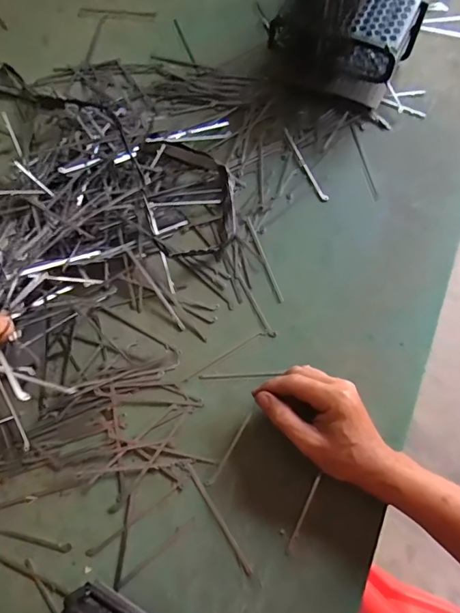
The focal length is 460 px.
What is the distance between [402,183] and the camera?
538 millimetres

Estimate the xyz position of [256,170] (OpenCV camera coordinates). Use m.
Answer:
(0.032, -0.161, 0.544)

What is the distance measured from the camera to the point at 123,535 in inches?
16.24

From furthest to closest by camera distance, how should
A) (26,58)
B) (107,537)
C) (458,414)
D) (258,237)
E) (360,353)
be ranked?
(458,414) → (26,58) → (258,237) → (360,353) → (107,537)

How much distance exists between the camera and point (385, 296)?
0.481 metres

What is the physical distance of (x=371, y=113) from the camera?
56.8 cm

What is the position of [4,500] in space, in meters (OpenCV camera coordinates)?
(-0.209, 0.179, 0.423)

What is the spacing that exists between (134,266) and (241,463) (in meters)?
0.230

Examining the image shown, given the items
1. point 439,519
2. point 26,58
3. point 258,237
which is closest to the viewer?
point 439,519

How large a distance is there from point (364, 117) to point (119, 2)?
1.290 ft

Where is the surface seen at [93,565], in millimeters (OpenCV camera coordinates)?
(-120, 228, 403)

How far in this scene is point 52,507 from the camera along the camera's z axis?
0.421 meters

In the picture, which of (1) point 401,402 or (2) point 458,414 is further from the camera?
(2) point 458,414

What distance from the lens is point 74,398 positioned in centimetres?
44.9

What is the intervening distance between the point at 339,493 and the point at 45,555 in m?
0.270

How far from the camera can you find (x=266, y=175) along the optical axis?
54.1 cm

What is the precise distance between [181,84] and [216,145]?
0.348 ft

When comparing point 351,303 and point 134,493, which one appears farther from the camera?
point 351,303

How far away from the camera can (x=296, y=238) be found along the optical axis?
511 millimetres

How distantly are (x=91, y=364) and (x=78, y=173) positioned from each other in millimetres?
206

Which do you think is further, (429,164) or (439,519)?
(429,164)

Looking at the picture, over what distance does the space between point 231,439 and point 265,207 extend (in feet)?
0.849

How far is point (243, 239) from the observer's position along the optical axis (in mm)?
509
